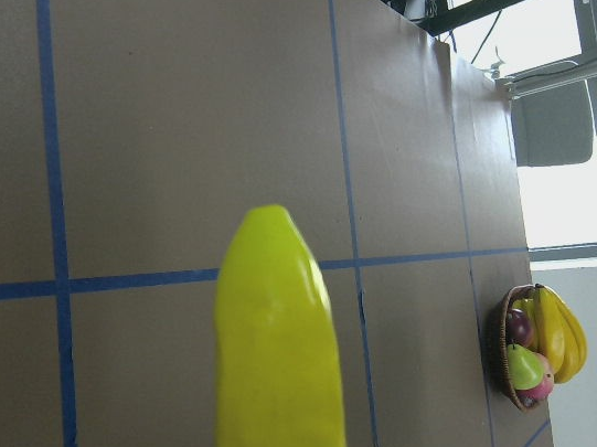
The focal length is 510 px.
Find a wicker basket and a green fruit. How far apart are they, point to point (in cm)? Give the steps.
Wicker basket: pixel (494, 332), depth ~ 93.3 cm
Green fruit: pixel (524, 365), depth ~ 87.9 cm
Offset across the image ~ 5.2 cm
Depth offset = 93.3 - 87.9 = 5.4 cm
Total distance = sqrt(offset across the image**2 + depth offset**2) = sqrt(5.2**2 + 5.4**2) = 7.5 cm
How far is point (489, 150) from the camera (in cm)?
109.9
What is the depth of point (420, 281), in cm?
77.1
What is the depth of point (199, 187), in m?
0.460
